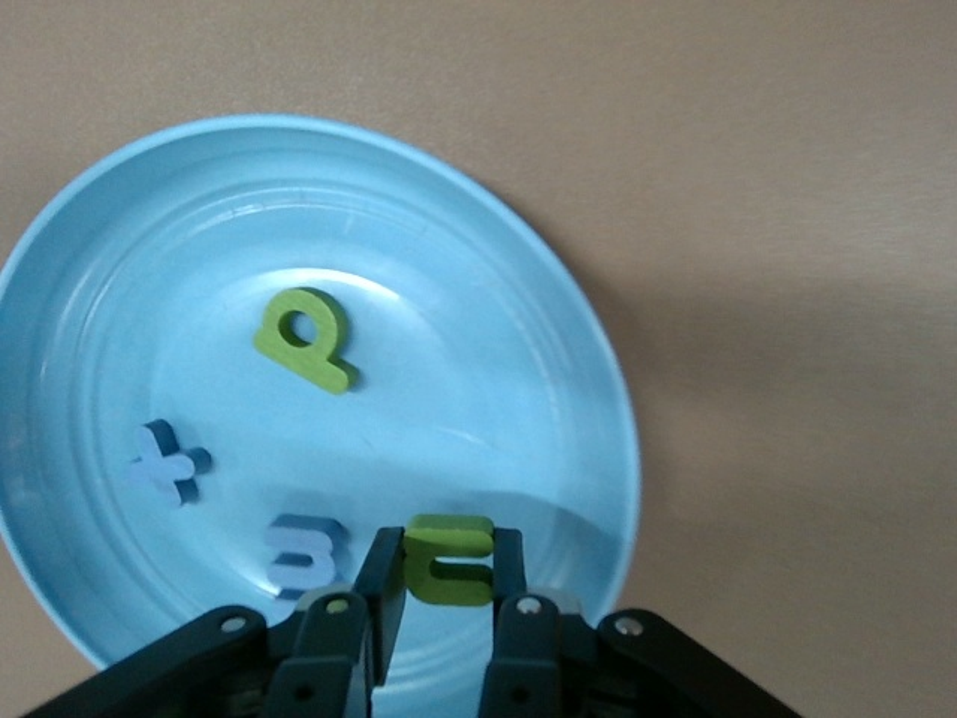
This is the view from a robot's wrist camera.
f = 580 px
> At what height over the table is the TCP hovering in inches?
1.2
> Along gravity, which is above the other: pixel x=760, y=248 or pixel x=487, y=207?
pixel x=487, y=207
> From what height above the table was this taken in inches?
6.9
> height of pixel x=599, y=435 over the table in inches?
0.7
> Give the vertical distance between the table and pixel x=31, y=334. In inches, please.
0.7
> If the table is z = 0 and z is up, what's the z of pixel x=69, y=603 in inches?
0.9
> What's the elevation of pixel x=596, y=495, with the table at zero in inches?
0.7
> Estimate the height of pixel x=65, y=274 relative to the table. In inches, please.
0.6
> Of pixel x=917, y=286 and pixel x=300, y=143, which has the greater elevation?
pixel x=300, y=143
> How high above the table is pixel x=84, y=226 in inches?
0.8
